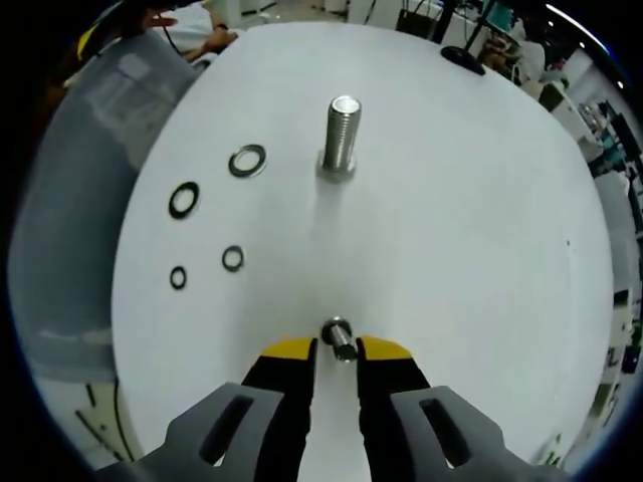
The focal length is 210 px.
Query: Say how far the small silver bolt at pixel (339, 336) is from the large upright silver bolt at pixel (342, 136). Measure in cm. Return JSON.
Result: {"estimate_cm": 12.6}
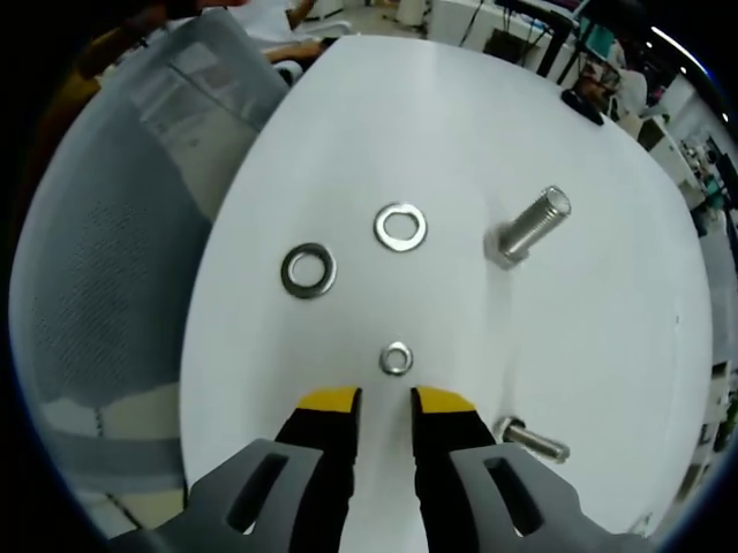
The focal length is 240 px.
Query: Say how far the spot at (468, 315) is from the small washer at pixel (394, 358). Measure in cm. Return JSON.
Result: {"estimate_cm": 5.2}
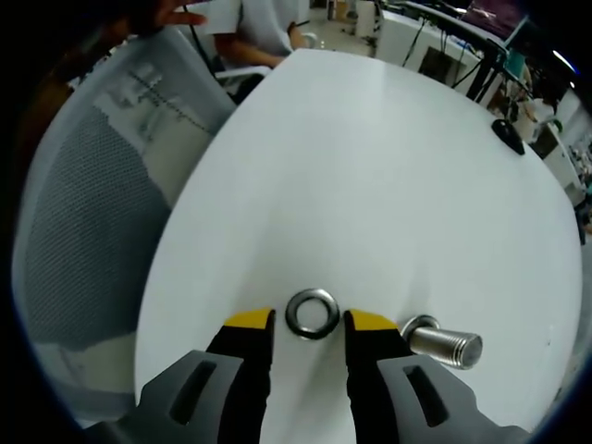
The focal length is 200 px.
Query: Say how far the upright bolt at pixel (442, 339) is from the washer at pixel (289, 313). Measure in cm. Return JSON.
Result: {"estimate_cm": 9.5}
